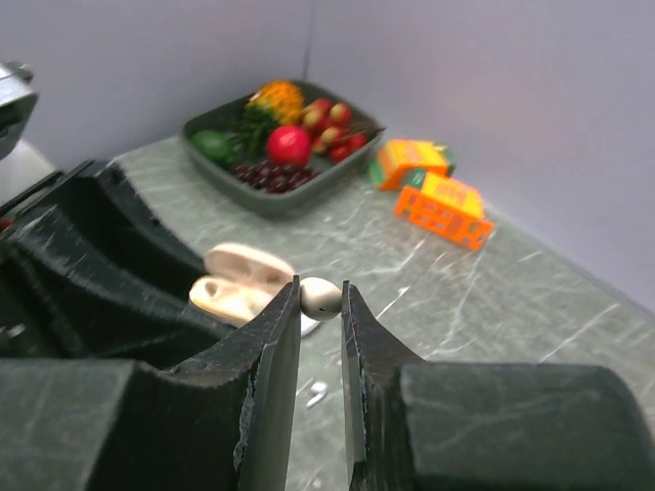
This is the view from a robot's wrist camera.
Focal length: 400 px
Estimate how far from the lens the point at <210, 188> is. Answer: about 0.681 metres
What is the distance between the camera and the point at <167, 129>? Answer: about 0.774 metres
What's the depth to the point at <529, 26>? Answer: about 0.620 metres
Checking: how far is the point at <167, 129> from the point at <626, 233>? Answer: about 0.850 metres
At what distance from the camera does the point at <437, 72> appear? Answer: about 0.755 metres
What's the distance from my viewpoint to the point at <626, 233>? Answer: about 0.675 metres
